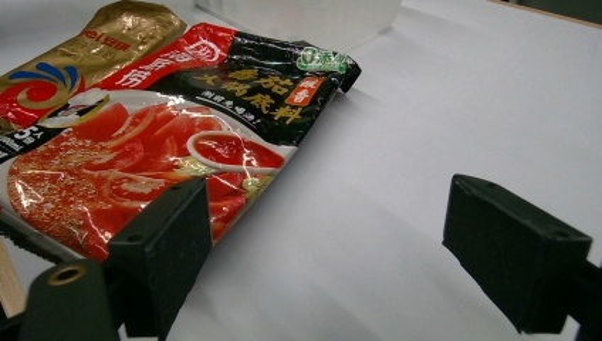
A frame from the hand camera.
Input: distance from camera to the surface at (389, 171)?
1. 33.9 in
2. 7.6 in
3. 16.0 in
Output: 2
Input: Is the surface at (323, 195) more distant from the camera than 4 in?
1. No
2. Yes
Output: 2
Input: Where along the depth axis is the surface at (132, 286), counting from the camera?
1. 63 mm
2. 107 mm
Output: 1
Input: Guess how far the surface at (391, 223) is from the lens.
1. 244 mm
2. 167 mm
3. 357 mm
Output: 2
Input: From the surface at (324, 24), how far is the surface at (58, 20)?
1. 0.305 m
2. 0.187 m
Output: 1
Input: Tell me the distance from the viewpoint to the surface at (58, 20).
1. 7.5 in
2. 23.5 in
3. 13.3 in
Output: 3
